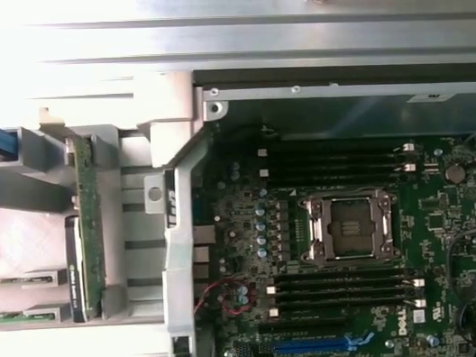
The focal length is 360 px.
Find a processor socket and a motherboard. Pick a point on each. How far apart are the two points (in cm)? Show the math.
Processor socket: at (350, 224), depth ≈ 36.3 cm
Motherboard: at (322, 236), depth ≈ 35.6 cm
Difference across the image ≈ 3.2 cm
Depth difference = 36.3 - 35.6 = 0.7 cm
Distance = √(difference across the image² + depth difference²) = √(3.2² + 0.7²) = 3.3 cm
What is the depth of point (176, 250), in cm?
22.0
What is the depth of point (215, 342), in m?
0.359
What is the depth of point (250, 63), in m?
0.387
